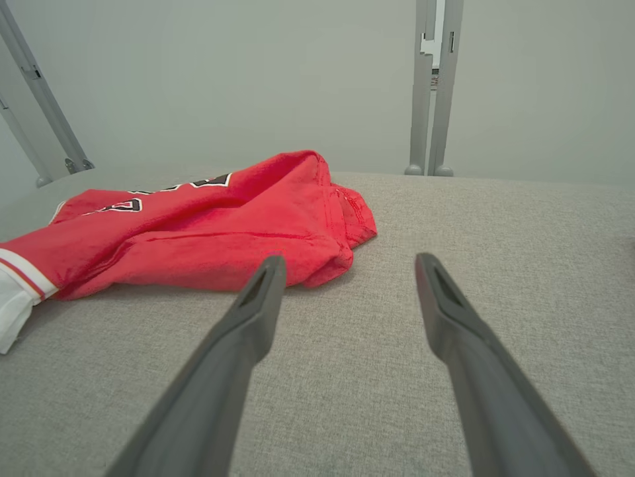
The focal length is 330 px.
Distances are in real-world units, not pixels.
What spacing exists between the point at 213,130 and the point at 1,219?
484 mm

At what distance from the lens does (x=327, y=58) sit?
2.186ft

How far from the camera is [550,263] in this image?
0.268 meters

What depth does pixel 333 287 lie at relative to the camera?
10.74 inches

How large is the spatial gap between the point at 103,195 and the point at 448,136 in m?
0.637

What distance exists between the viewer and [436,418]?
187 mm

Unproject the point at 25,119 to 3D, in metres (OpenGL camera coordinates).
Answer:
(-0.777, 0.316, -0.881)

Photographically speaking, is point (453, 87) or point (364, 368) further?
point (453, 87)

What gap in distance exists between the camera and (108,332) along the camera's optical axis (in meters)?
0.271

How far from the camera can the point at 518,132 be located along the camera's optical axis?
64.0 cm

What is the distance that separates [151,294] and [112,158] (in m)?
0.898

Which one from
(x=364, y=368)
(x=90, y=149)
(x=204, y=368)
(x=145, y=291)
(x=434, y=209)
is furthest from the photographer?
(x=90, y=149)

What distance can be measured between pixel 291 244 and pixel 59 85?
1.013 m

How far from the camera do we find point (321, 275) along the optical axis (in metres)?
0.264

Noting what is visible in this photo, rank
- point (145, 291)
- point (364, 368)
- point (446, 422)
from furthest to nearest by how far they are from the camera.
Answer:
point (145, 291) > point (364, 368) > point (446, 422)

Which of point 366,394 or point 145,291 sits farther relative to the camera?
point 145,291

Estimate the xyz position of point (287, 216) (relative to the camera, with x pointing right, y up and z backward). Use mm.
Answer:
(-26, 19, -287)

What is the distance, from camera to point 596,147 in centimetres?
60.8

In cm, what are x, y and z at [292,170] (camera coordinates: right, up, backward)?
(-2.8, 7.7, -37.5)

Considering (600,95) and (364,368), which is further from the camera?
(600,95)

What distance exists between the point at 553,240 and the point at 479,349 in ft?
0.953

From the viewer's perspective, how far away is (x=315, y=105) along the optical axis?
0.731 metres

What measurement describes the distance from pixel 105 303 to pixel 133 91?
753 millimetres
